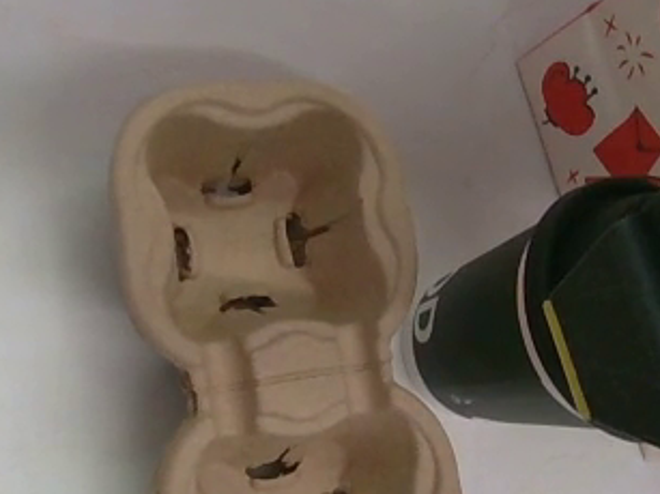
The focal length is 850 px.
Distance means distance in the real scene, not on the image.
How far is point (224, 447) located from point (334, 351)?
1.95 inches

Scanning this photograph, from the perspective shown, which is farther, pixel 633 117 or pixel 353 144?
pixel 633 117

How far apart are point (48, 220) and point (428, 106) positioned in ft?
0.613

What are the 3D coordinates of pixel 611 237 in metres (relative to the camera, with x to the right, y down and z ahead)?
(0.069, -0.002, 0.212)

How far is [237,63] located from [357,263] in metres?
0.111

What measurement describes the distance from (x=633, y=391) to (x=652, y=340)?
0.017 m

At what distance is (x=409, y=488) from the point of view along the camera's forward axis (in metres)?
0.294

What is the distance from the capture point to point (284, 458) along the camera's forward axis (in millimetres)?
309

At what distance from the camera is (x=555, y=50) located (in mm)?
411

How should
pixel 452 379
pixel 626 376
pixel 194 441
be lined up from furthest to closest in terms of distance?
1. pixel 452 379
2. pixel 194 441
3. pixel 626 376

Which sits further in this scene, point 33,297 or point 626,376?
point 33,297

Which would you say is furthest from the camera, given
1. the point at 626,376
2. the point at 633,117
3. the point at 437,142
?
the point at 437,142

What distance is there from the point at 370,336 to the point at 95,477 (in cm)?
11.1

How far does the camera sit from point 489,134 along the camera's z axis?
0.417 metres

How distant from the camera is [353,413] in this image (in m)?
0.295

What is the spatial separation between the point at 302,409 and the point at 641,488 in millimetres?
212

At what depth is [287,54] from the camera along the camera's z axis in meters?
0.376

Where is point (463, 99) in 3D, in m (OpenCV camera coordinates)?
(0.064, -0.071, 0.415)

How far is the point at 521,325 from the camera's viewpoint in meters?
0.282

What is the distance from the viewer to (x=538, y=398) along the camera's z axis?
0.977 ft

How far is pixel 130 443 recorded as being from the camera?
1.003 ft

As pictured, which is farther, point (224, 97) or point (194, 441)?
point (224, 97)

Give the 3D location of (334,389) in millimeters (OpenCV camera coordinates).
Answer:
(1, 49, 286)
